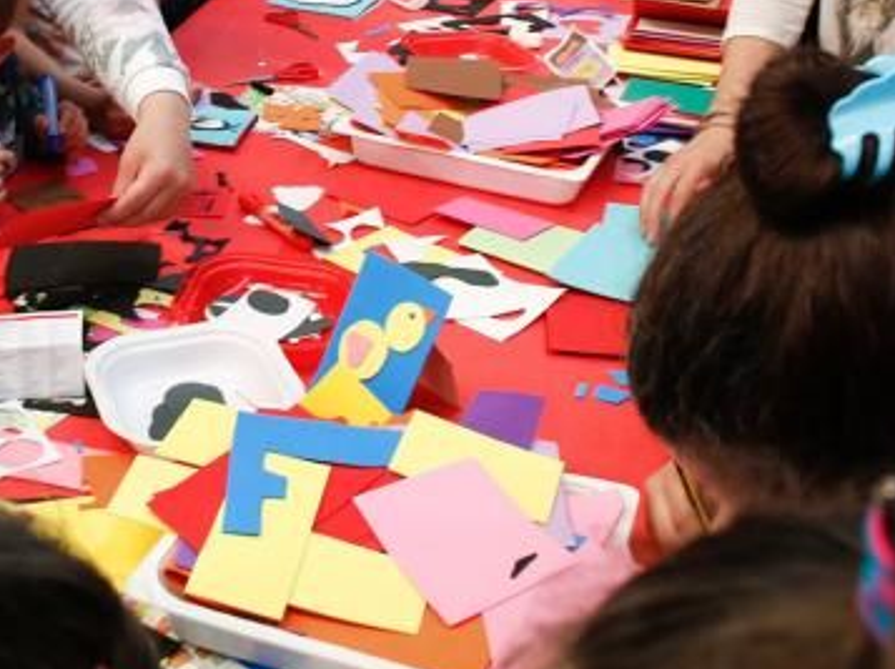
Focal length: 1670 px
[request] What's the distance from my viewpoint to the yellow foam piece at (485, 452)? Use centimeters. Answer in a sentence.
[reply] The range from the camera to the yellow foam piece at (485, 452) is 112.5 cm.
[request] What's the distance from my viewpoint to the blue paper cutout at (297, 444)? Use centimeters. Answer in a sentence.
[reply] The range from the camera to the blue paper cutout at (297, 444) is 112.2 cm.
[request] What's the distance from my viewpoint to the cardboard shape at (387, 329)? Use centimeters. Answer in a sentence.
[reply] The range from the camera to the cardboard shape at (387, 329) is 121.3 cm.
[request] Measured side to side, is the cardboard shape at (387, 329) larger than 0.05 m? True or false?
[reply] true
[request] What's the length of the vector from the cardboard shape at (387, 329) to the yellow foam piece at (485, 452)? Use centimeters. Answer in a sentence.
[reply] Taking depth into account, the cardboard shape at (387, 329) and the yellow foam piece at (485, 452) are 12.8 cm apart.
